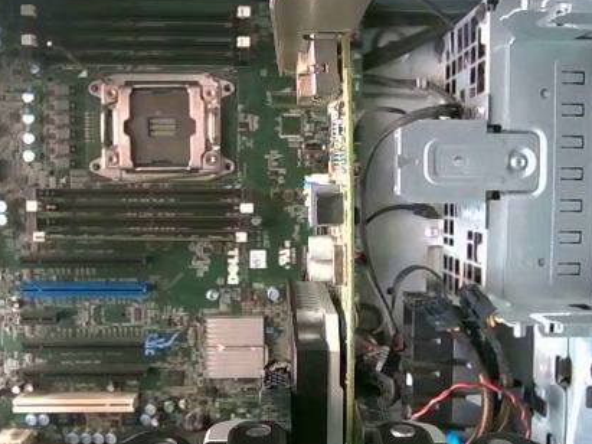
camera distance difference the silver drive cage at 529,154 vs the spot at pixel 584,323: 4.9 cm
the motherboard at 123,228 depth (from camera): 40.5 cm
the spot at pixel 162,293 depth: 41.2 cm
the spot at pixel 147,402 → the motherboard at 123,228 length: 12.9 cm
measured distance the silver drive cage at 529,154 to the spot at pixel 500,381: 13.5 cm
